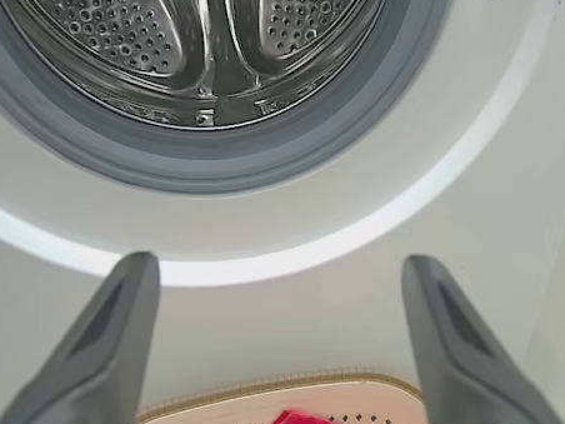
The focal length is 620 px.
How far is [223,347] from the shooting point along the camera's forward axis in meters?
0.530

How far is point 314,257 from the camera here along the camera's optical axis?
1.599 feet

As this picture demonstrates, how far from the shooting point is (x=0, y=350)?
49.9 cm

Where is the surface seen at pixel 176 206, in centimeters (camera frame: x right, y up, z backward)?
(-8.0, 0.2, -46.4)

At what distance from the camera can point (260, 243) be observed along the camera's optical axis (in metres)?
0.490

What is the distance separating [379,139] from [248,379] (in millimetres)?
253

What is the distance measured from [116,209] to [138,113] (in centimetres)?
7.4

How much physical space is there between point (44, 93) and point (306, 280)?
24.2cm

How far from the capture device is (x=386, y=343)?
0.555m

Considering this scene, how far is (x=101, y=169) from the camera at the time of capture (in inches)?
17.03

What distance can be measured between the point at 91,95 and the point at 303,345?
10.86 inches

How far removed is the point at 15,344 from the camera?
1.632 feet

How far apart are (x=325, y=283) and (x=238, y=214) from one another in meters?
0.093

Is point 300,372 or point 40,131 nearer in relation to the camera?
point 40,131

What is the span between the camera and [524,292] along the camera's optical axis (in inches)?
21.31

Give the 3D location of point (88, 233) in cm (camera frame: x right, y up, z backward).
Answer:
(-14.7, -1.8, -46.6)

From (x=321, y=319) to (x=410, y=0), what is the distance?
0.897ft

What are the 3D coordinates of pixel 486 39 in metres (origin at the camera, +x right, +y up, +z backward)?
(0.141, 0.117, -0.409)

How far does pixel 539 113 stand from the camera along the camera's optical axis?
429mm
